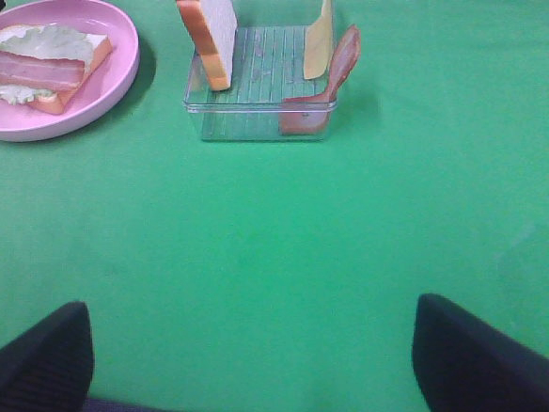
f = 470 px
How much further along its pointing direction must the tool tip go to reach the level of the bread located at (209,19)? about 350 millimeters
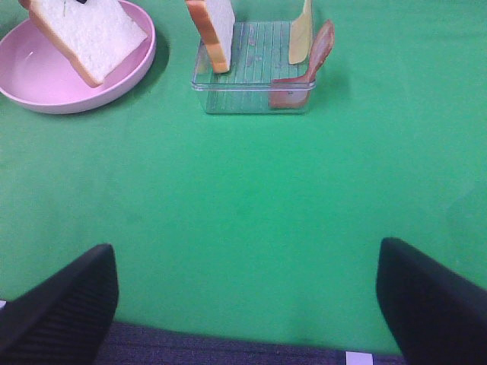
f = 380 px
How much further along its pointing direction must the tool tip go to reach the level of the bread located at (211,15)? about 349 millimeters
